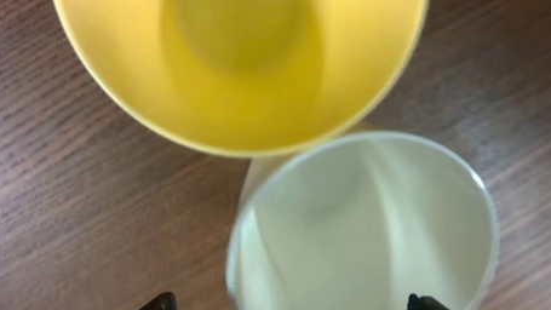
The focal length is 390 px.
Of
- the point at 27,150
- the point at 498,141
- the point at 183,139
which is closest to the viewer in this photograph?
the point at 183,139

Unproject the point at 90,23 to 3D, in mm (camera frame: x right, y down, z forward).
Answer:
(-39, -28, 87)

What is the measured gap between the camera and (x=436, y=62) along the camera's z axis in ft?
0.583

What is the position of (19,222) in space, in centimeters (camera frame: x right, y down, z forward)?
(-11.1, 3.0, 17.7)

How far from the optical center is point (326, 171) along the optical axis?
0.184 metres

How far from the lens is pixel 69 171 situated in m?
0.174

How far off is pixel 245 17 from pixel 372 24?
7.1 cm

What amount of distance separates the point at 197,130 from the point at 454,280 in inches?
3.61

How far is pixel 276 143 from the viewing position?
0.095m

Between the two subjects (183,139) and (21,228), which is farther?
(21,228)

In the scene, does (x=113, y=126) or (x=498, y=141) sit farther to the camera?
(x=498, y=141)

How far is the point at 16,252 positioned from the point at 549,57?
0.870ft

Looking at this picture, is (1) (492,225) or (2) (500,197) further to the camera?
(2) (500,197)

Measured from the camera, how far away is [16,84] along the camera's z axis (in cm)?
16.2

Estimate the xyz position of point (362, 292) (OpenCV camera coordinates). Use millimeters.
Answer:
(33, 52, 146)

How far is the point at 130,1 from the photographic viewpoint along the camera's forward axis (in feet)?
0.365

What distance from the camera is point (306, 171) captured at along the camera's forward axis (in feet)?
0.599

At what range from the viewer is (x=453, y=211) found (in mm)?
123

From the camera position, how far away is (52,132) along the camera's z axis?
0.169m

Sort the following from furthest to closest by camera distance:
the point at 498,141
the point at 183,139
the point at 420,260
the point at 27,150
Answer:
the point at 498,141 → the point at 27,150 → the point at 420,260 → the point at 183,139

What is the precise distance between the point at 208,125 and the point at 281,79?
2.55 inches

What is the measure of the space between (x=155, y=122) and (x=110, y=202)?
0.107 m

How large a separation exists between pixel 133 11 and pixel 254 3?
2.32 inches
